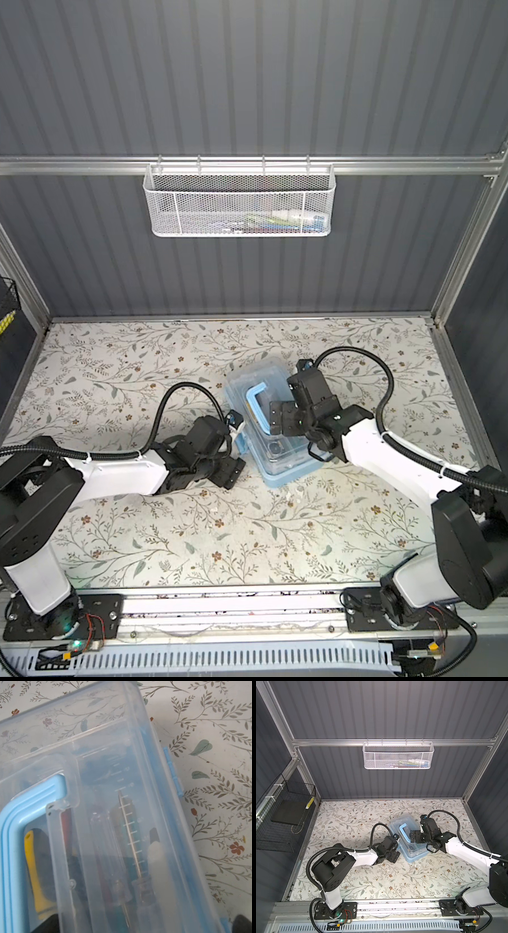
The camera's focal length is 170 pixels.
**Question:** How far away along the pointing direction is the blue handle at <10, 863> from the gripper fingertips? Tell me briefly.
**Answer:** Still 2.6 centimetres.

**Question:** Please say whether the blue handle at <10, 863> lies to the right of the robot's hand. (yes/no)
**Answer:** No.

